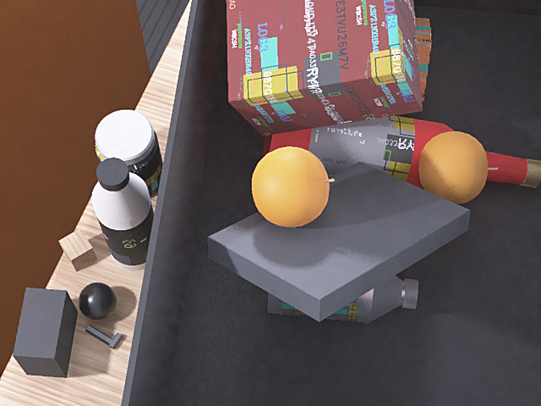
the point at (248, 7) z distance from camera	103.1 cm
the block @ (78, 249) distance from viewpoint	112.3 cm
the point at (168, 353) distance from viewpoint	105.7 cm
